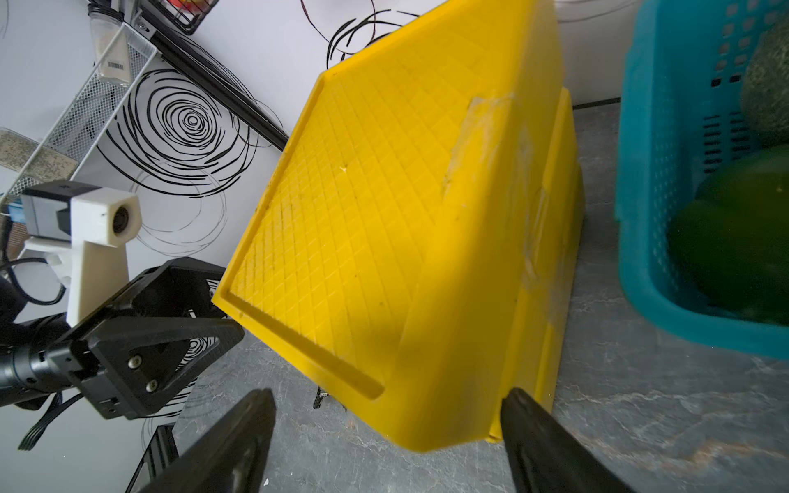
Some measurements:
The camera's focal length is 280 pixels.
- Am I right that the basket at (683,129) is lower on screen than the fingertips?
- No.
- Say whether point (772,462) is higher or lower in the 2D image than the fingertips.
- Point (772,462) is lower in the 2D image.
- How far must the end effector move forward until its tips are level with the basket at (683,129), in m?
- Approximately 0.203 m.
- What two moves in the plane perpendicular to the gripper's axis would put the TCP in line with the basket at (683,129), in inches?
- Move 10.4 in right and 2.6 in up.
